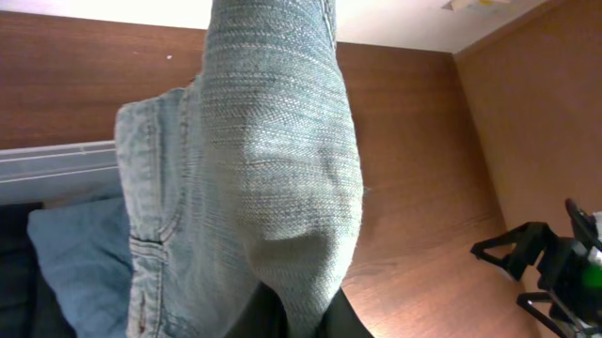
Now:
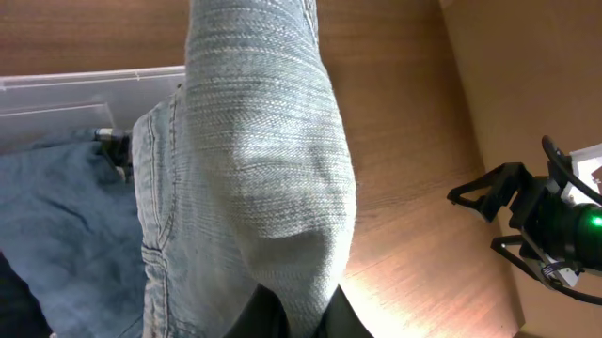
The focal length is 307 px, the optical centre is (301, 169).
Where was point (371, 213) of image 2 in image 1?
[391, 261]
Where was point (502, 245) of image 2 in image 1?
[529, 302]
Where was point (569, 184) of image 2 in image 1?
[595, 247]
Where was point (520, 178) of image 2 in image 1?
[545, 239]
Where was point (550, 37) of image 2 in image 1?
[561, 93]
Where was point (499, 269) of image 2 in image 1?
[522, 323]
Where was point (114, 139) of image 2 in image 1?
hidden
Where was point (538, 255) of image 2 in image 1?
[569, 318]
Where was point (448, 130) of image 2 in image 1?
[464, 179]
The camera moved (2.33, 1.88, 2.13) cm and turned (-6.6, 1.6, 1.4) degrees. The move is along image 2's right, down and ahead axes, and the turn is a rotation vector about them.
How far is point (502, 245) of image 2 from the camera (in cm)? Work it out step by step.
Same point in image 1: (529, 302)
Lens distortion: small
With the camera's turn undone = (529, 302) rotated by (6.6, -1.6, -1.4) degrees = (510, 255)
Parallax in y = 255 - 245 = 10 px
Pixels from centre = 255 - 169 = 86 px
Depth = (focal length * move down - pixels from centre * move ahead) / parallax = (307 * 1.88 - 86 * 2.13) / 10 = (577.16 - 183.18) / 10 = 393.98 / 10 = 39.4 cm
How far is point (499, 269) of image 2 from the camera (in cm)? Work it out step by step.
Same point in image 1: (522, 323)
Lens distortion: small
With the camera's turn undone = (522, 323) rotated by (6.6, -1.6, -1.4) degrees = (502, 274)
Parallax in y = 274 - 269 = 5 px, too small to triangulate
Depth ≈ 69.4 cm
